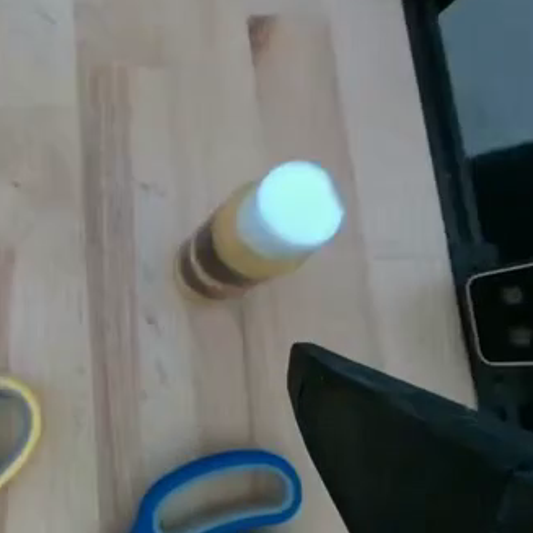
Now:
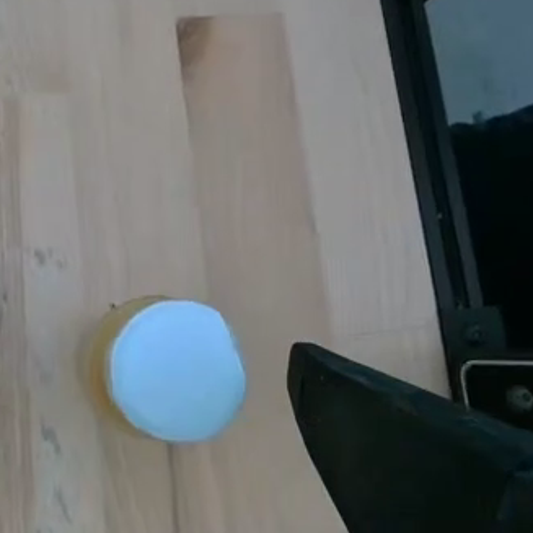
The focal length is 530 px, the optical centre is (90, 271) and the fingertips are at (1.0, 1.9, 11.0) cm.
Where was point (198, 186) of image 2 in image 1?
[264, 144]
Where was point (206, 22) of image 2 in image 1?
[270, 20]
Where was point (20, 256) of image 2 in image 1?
[130, 187]
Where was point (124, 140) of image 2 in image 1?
[208, 106]
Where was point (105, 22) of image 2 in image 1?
[192, 15]
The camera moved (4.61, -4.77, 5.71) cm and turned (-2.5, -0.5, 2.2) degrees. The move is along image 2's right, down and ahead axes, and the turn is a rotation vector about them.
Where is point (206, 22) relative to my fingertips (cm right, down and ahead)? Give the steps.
Same point in image 1: (270, 20)
Lens distortion: small
Without the rotation = (270, 20) rotated by (2.5, 0.5, -2.2) degrees = (269, -17)
Disparity in x = 269 − 206 = 63 px
Pixels from centre = 269 − 90 = 179 px
Depth = (focal length × move right − pixels from centre × move ahead) ÷ disparity = (530 × 4.61 − 179 × 5.71) ÷ 63 = (2443.3 − 1022.09) ÷ 63 = 1421.21 ÷ 63 = 22.6 cm
Right of the camera = (x − centre x) × depth ÷ focal length = (206 − 90) × 22.6 ÷ 530 = 4.9 cm
Down from the camera = (y − centre y) × depth ÷ focal length = (22 − 271) × 22.6 ÷ 530 = -10.6 cm
Offset = (right, down, depth) − fingertips = (4.9, -10.6, 22.6) − (1.0, 1.9, 11.0) = (3.9, -12.5, 11.6) cm
If I closed now, would that point be between the fingertips? no
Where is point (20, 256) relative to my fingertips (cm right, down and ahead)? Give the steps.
Same point in image 1: (130, 187)
Lens distortion: small
Without the rotation = (130, 187) rotated by (2.5, 0.5, -2.2) degrees = (131, 161)
Disparity in x = 131 − 20 = 111 px
Pixels from centre = 131 − 90 = 41 px
Depth = (focal length × move right − pixels from centre × move ahead) ÷ disparity = (530 × 4.61 − 41 × 5.71) ÷ 111 = (2443.3 − 234.11) ÷ 111 = 2209.19 ÷ 111 = 19.9 cm
Right of the camera = (x − centre x) × depth ÷ focal length = (20 − 90) × 19.9 ÷ 530 = -2.6 cm
Down from the camera = (y − centre y) × depth ÷ focal length = (256 − 271) × 19.9 ÷ 530 = -0.6 cm
Offset = (right, down, depth) − fingertips = (-2.6, -0.6, 19.9) − (1.0, 1.9, 11.0) = (-3.6, -2.5, 8.9) cm
If I closed now, would that point be between the fingertips? no
